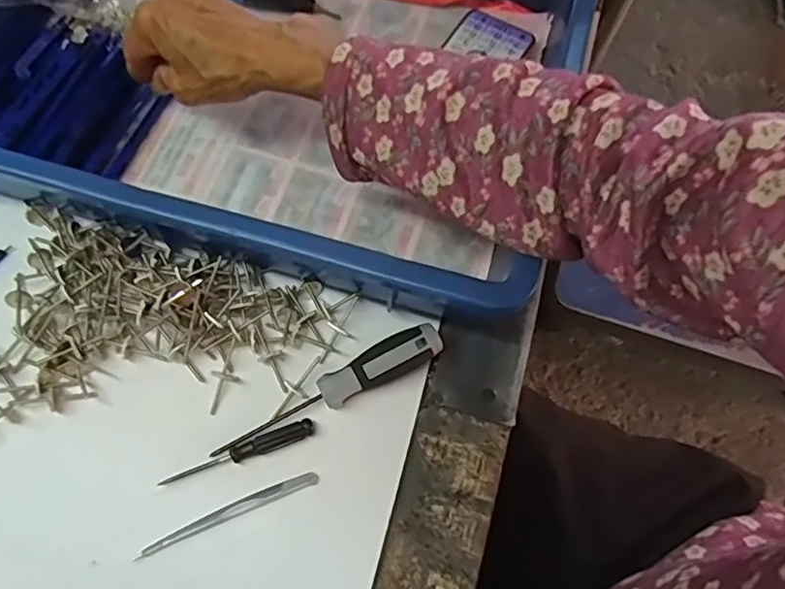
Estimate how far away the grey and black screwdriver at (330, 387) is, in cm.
34.2
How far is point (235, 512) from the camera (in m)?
0.33
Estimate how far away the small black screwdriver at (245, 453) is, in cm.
33.8
